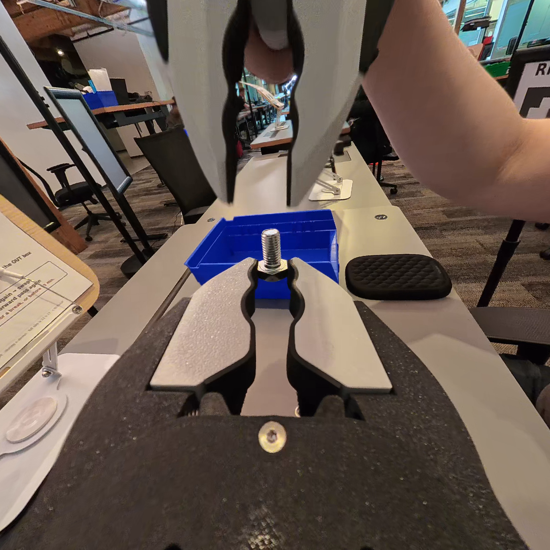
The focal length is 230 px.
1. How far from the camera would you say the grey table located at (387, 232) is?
0.612 m
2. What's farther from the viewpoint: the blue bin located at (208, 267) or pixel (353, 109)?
pixel (353, 109)
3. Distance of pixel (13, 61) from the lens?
1.220 m
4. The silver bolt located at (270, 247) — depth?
0.119 m
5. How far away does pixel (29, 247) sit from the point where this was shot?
0.317 m
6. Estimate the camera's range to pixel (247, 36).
0.098 m
